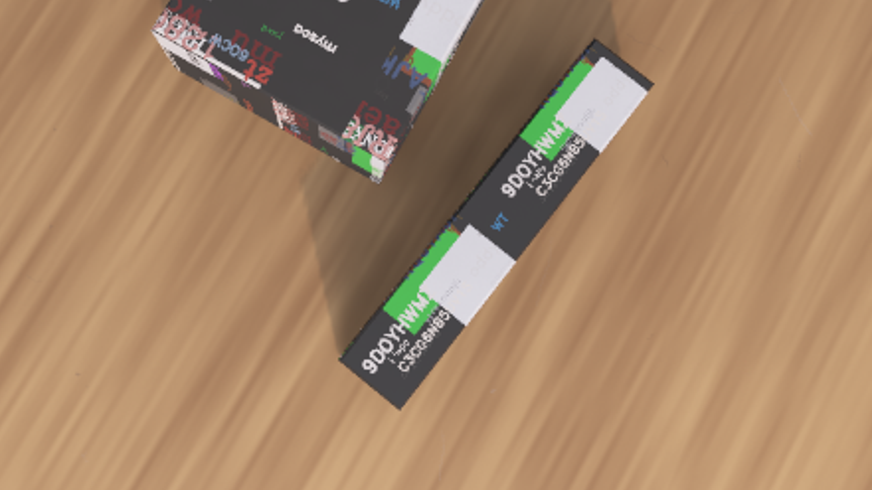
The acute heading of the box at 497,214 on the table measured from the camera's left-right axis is 52 deg.
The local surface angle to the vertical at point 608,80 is 90 deg.
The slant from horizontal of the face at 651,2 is 0 deg.
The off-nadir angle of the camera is 7 deg.
